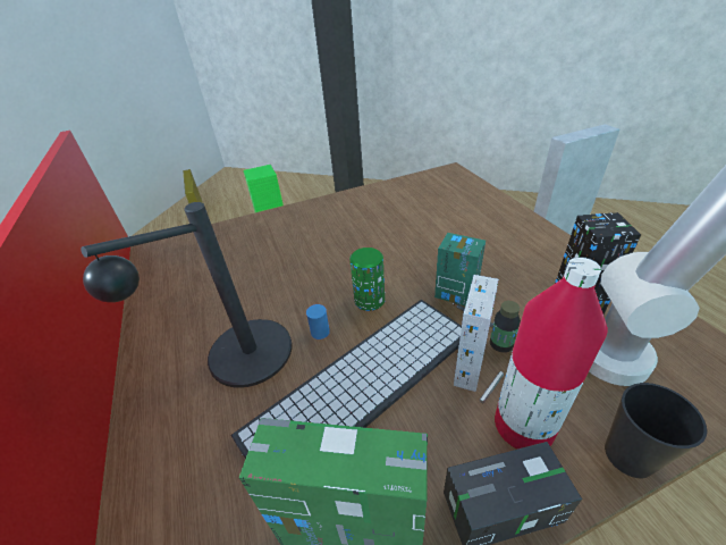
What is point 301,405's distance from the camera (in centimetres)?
62.3

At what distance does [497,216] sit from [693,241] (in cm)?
57.7

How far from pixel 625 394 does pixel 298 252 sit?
73.0 centimetres

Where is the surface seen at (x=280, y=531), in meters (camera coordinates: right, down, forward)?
(-0.093, 0.292, 0.433)

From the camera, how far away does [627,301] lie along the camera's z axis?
55.0 centimetres

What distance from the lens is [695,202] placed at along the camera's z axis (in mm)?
489

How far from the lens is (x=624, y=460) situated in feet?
1.678

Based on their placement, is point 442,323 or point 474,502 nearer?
point 474,502

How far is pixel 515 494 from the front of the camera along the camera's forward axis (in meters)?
0.448

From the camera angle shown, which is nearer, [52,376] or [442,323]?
[52,376]

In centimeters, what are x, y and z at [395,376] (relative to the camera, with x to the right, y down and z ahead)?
(5.5, 17.7, 65.5)

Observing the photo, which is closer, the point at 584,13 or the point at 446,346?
the point at 446,346

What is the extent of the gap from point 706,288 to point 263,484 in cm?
245.2

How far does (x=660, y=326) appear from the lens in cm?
55.0

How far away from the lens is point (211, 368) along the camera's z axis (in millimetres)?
698

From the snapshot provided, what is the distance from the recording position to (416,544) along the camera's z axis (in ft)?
1.304

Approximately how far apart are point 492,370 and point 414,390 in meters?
0.143
